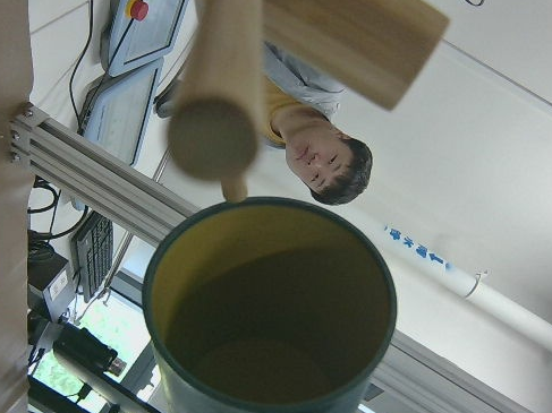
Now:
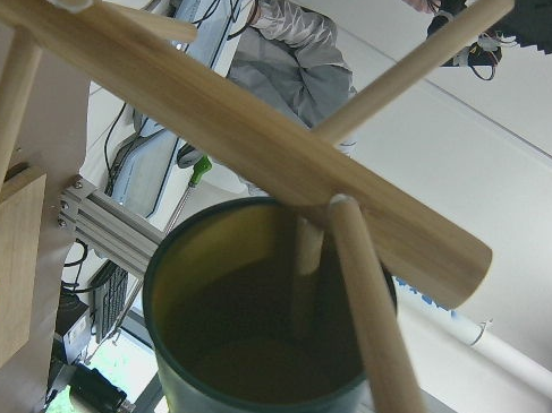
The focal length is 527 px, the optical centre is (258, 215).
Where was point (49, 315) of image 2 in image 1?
[18, 263]
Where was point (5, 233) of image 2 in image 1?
out of view
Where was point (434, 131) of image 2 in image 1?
[426, 80]
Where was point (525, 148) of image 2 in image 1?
[519, 95]
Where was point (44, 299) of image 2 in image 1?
[9, 245]
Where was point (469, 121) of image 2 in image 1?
[462, 68]
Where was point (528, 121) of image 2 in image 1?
[523, 66]
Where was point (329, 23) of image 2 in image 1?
out of view
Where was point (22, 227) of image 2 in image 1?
out of view
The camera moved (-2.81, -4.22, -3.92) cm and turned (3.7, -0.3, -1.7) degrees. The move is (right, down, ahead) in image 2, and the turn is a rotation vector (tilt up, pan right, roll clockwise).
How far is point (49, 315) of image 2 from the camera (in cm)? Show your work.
Match in image 1: (18, 263)
Lens distortion: small
With the camera's turn undone = (18, 263) rotated by (-3.7, 0.3, 1.7) degrees = (18, 290)
Disparity in x = 18 − 49 = -31 px
Pixels from centre = 18 − 258 = -240 px
Depth = (focal length × move right − pixels from centre × move ahead) ÷ disparity = (527 × (-2.81) − (-240) × (-3.92)) ÷ (-31) = (-1480.87 − 940.8) ÷ (-31) = -2421.67 ÷ (-31) = 78.1 cm
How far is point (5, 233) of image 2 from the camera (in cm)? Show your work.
Match in image 1: out of view, so can't triangulate
Estimated depth ≈ 48.1 cm
